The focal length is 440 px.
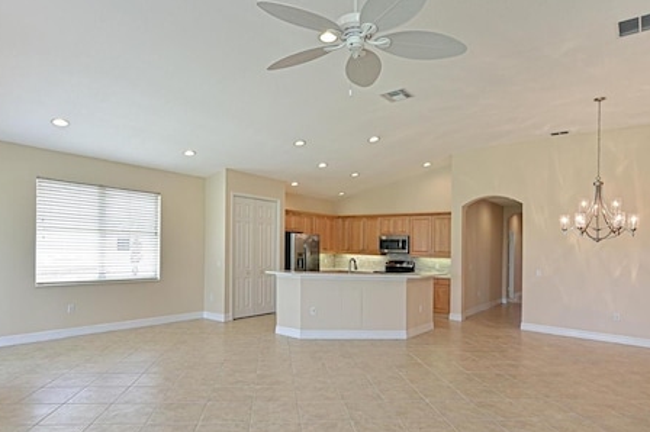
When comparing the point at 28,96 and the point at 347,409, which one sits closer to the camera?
the point at 347,409

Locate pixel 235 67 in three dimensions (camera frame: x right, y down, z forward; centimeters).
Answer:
(-86, -143, 441)

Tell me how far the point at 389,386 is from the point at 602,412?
1.79 meters

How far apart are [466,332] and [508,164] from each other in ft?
9.76

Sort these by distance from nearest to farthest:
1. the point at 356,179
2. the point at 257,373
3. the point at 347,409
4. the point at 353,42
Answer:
the point at 353,42 < the point at 347,409 < the point at 257,373 < the point at 356,179

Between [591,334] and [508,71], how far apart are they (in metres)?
4.35

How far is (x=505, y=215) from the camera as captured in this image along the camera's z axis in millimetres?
11202

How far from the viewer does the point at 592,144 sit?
679 centimetres

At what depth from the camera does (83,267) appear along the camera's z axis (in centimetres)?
654

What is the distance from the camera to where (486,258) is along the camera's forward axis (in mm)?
9833

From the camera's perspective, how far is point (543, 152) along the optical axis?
729cm

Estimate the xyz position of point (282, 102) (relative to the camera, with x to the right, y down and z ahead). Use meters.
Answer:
(-0.50, -1.33, 5.35)

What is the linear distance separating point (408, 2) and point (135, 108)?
4002 mm

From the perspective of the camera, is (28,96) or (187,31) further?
(28,96)

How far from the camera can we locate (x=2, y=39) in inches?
147

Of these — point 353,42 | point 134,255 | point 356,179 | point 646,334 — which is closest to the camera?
point 353,42

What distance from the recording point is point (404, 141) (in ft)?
24.2

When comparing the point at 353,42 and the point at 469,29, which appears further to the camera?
the point at 469,29

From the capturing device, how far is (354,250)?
431 inches

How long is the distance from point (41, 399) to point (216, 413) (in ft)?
5.32

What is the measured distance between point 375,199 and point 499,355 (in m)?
5.84

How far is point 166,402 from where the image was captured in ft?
12.1

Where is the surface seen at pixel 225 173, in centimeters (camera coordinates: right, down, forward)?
(-174, -73, 785)
